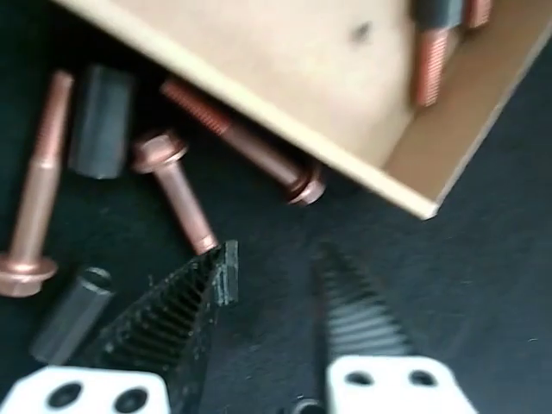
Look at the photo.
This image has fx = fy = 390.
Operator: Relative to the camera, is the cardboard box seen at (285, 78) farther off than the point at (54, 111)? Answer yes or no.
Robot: Yes.
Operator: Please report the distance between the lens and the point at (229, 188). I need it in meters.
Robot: 0.153 meters.
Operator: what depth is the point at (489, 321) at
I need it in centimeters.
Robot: 22.6 centimeters.
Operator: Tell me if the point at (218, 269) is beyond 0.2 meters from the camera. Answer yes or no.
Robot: No.
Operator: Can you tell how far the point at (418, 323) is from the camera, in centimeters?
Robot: 20.8 centimeters.
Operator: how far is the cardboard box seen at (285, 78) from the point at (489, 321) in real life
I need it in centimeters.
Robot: 18.5 centimeters.
